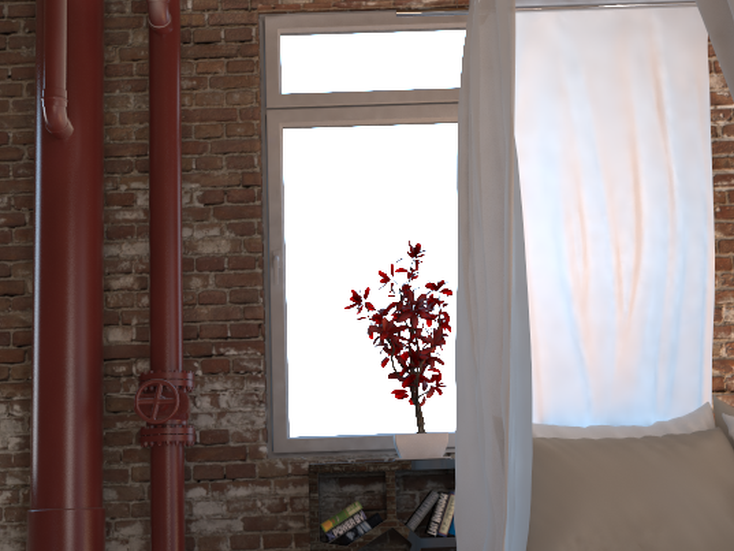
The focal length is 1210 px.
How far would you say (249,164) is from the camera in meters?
4.73

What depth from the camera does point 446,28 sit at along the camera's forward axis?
4.95 metres

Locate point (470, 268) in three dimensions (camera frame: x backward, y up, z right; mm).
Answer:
(-3152, 17, 271)

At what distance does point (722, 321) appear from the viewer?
4.66m

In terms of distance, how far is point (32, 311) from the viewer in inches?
182

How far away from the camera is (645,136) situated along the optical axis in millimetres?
3438

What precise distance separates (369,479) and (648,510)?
1742mm

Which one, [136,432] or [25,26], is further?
[25,26]

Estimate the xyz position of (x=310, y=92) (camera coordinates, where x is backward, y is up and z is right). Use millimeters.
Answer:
(-4892, 740, -230)

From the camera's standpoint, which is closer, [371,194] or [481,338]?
[481,338]

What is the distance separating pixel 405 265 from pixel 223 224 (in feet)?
2.40

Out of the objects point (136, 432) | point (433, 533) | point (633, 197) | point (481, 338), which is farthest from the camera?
point (136, 432)

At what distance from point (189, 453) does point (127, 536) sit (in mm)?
380

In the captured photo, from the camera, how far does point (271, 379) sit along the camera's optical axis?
4.73 meters

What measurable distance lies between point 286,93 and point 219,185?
19.0 inches

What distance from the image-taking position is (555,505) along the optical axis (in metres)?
2.94

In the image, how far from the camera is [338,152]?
4.85 m

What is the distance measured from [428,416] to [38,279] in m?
1.55

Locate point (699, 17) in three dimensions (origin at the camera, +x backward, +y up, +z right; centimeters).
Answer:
(-351, 74, 95)

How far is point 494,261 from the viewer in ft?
9.74

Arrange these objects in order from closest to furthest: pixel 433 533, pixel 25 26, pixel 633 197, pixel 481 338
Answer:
pixel 481 338
pixel 633 197
pixel 433 533
pixel 25 26

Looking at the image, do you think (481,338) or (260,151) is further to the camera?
(260,151)

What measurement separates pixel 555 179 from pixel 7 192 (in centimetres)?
231
